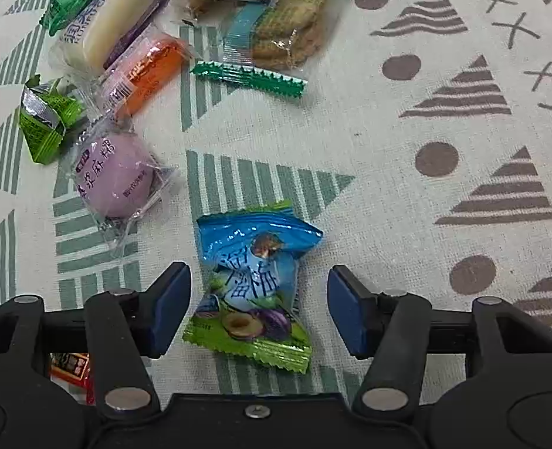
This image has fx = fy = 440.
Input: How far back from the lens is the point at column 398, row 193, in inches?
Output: 6.4 inches
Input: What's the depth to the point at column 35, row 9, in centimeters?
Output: 28.9 centimeters
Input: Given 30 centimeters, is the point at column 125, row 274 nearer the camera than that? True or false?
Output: True
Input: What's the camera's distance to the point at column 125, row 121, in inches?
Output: 7.8 inches
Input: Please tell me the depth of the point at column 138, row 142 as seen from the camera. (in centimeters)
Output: 18.8 centimeters
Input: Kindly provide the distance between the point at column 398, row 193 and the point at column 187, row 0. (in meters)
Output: 0.149 meters
